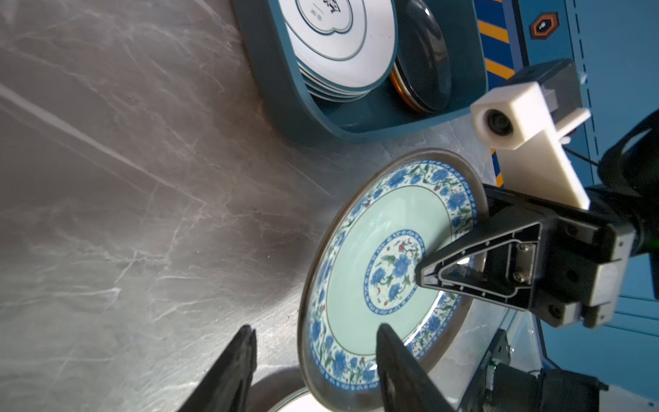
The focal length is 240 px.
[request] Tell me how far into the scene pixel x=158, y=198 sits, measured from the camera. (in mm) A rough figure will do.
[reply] 157 mm
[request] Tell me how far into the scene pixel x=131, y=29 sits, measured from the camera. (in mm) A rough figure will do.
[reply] 152 mm
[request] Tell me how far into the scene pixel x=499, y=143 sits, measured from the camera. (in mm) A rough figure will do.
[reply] 168 mm
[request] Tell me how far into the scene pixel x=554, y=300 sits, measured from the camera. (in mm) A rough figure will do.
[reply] 163 mm
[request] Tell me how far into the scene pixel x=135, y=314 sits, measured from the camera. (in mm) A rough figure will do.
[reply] 146 mm
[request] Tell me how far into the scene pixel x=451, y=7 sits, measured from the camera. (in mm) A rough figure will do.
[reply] 362 mm
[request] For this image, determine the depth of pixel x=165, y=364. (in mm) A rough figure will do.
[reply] 155 mm
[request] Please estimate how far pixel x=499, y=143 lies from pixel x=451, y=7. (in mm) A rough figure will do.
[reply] 311 mm
